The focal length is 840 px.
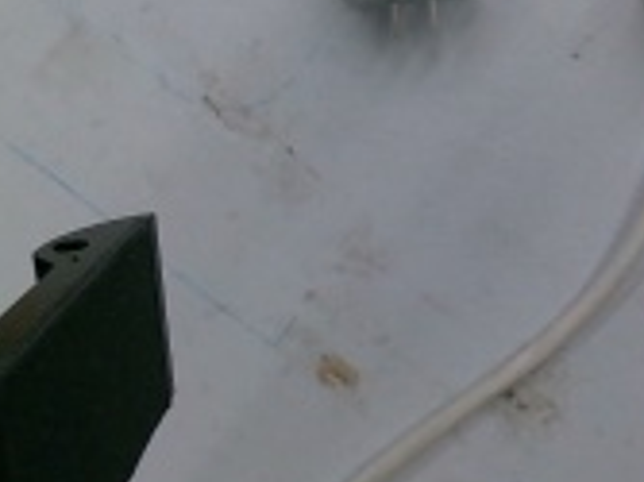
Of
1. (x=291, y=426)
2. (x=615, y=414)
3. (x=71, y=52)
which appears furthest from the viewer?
(x=71, y=52)

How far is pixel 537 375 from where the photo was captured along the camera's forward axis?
0.282 metres

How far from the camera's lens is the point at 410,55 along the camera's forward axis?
294mm

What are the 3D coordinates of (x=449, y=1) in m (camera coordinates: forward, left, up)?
(0.291, -0.045, 0.084)

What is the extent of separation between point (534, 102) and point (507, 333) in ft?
0.264

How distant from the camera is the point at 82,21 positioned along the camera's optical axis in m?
0.320

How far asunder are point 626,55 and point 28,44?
0.217 meters

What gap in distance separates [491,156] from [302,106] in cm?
6.9

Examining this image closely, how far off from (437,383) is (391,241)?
5.2 centimetres

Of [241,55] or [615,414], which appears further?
[241,55]

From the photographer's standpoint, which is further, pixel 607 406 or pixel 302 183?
pixel 302 183

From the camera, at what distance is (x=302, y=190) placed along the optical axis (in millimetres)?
301

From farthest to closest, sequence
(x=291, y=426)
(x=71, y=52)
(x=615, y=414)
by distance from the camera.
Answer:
(x=71, y=52) → (x=291, y=426) → (x=615, y=414)

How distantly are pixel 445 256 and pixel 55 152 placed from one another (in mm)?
149

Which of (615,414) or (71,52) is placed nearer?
(615,414)

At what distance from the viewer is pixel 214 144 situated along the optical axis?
30.8 cm

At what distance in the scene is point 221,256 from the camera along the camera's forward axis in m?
0.307

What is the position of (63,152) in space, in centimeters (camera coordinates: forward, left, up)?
(32.0, 9.4, 3.3)

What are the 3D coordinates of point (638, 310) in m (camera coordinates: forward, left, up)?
(0.275, -0.108, -0.024)

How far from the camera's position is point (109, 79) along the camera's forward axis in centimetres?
31.7

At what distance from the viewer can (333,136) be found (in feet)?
0.981

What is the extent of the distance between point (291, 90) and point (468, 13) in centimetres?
6.8

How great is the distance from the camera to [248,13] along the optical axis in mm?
307
